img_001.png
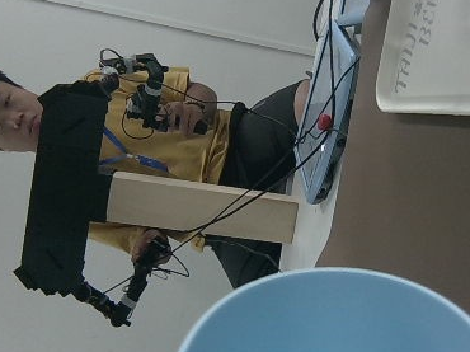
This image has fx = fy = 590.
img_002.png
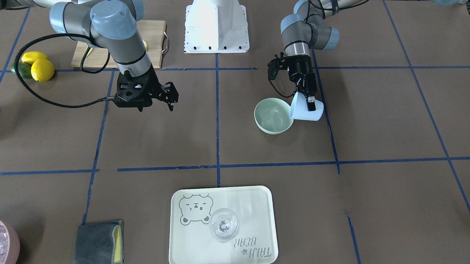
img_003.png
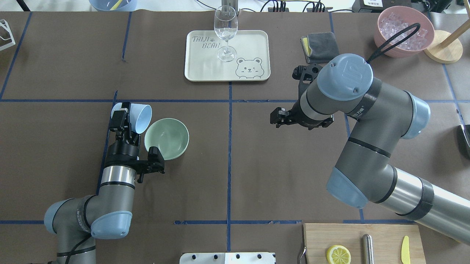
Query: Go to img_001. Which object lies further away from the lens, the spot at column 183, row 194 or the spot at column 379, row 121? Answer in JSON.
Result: {"result": "spot at column 183, row 194"}
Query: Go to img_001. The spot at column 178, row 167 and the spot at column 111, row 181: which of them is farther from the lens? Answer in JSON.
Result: {"result": "spot at column 178, row 167"}
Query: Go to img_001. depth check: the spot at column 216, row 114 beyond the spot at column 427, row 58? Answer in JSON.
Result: {"result": true}
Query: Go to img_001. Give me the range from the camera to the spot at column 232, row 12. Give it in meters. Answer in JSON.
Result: {"result_m": 2.52}
